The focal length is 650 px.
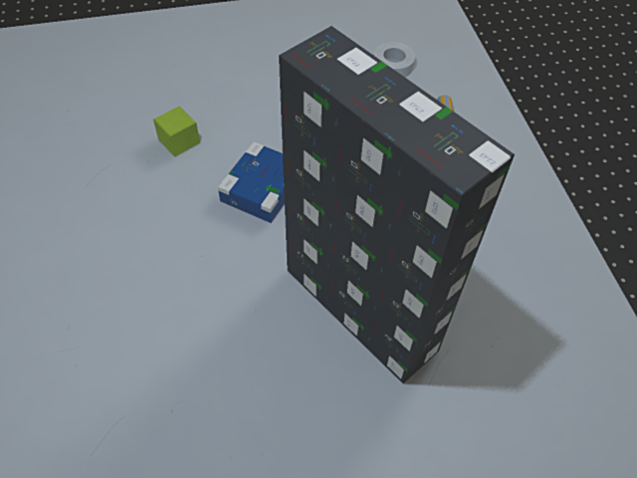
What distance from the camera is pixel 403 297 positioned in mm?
554

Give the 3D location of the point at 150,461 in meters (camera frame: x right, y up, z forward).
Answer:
(-0.157, -0.209, 0.612)

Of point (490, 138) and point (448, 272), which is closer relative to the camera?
point (490, 138)

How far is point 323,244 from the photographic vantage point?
0.619m

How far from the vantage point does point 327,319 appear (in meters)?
0.703

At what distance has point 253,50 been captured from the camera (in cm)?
95.7

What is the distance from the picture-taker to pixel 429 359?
26.62 inches

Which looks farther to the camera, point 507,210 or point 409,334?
point 507,210

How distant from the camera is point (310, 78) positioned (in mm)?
475

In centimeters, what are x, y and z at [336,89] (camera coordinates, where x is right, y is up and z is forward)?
(1.3, 10.8, 46.8)

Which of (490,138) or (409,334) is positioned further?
(409,334)

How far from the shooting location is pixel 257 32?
98.1cm

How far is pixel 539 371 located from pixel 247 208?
0.372 meters

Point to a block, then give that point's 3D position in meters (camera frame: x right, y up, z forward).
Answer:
[176,130], at (-0.175, 0.133, 0.806)

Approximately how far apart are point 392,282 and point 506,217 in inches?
11.47

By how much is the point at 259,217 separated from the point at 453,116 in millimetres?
367

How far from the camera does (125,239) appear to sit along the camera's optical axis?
2.487ft

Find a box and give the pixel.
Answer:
[256,183]

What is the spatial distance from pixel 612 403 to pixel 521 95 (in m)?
1.506
